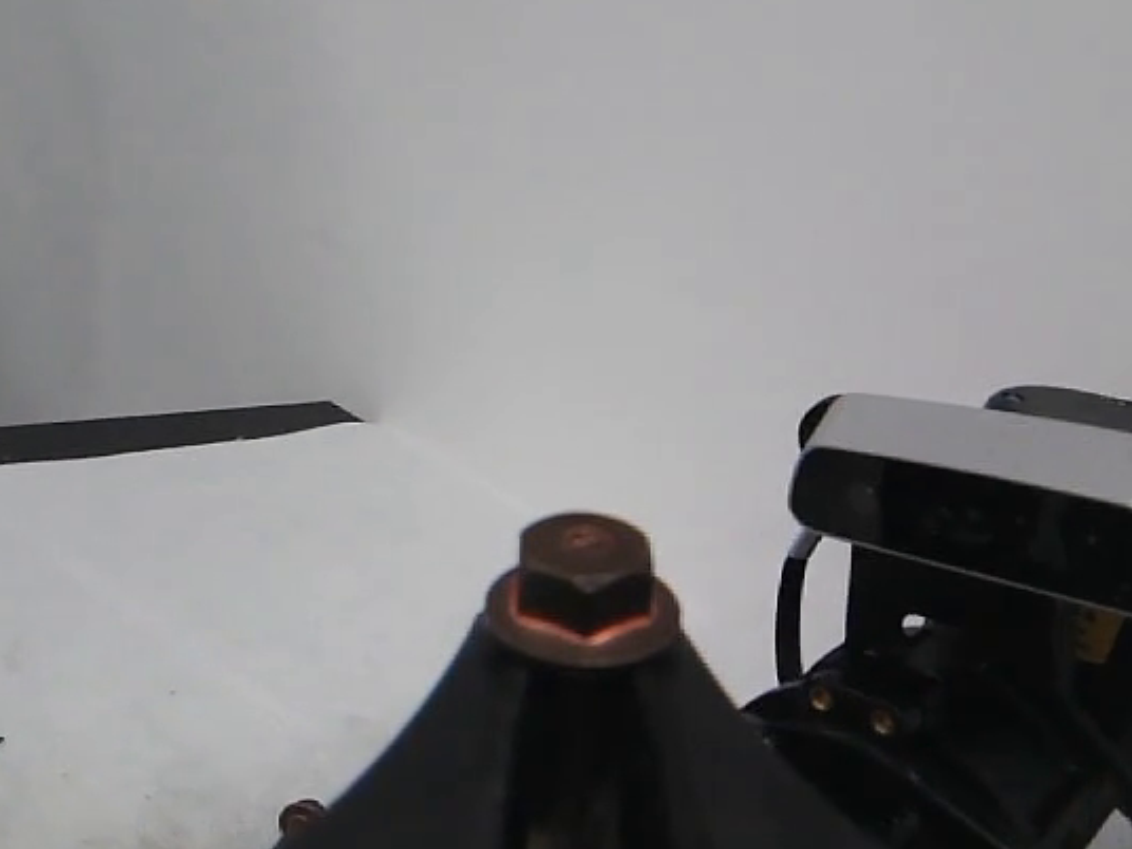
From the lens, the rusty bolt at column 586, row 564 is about 0.107 m away.
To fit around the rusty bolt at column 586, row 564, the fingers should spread 0.014 m.
